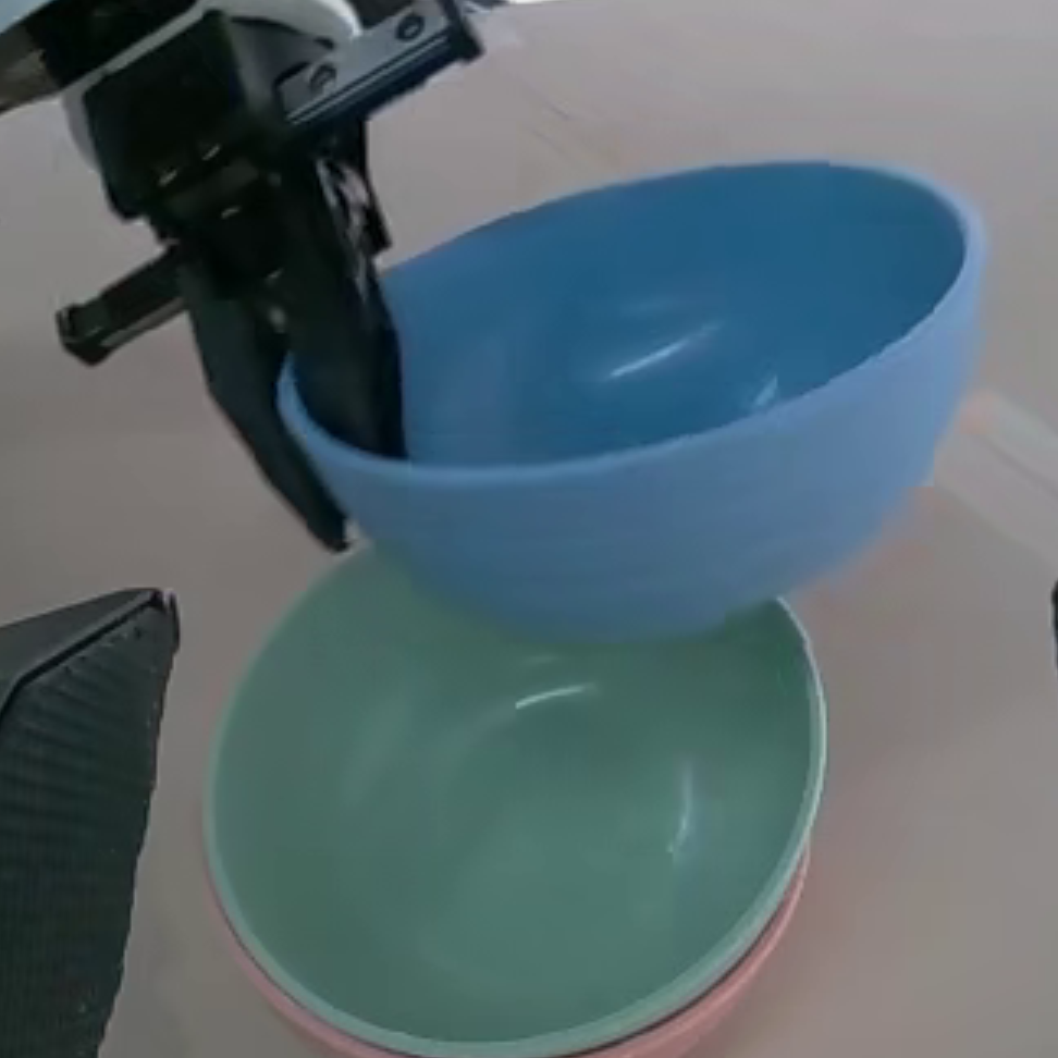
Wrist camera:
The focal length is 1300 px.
**Question:** Exceeds 20 cm in width: the blue bowl at 687,380?
**Answer:** no

**Question:** distance from camera to the green bowl at 497,847? No need to be exact. Reply in plain English.
**Answer:** Depth: 31 cm.

**Question:** Give the 3D distance separating the blue bowl at 687,380 and the green bowl at 497,847. No need to be exact. Reply in plain English.
**Answer:** About 12 cm apart.

**Question:** please estimate depth for the blue bowl at 687,380
No need to be exact. Reply in plain English.
**Answer:** Its depth is about 33 cm.

